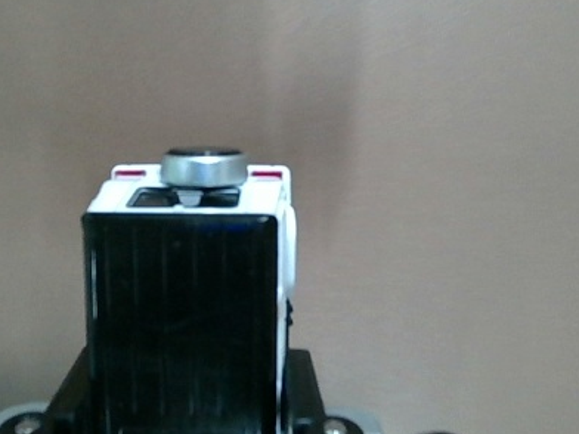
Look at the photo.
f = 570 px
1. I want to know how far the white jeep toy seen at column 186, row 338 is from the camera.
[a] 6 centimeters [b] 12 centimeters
[b]
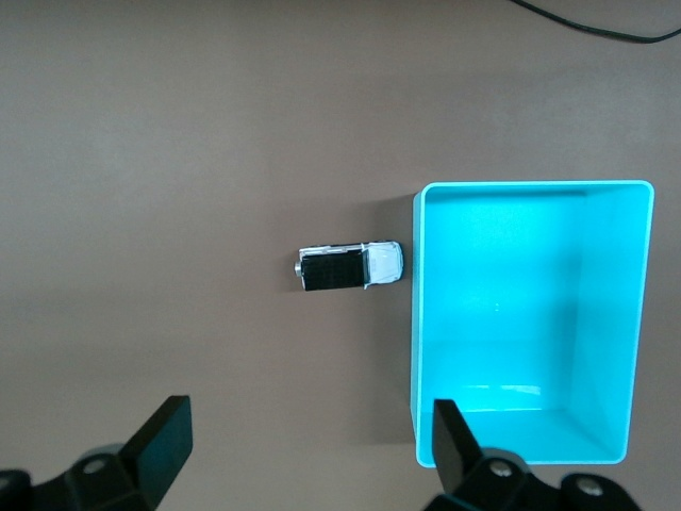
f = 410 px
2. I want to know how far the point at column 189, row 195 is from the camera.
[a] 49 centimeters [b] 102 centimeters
[a]
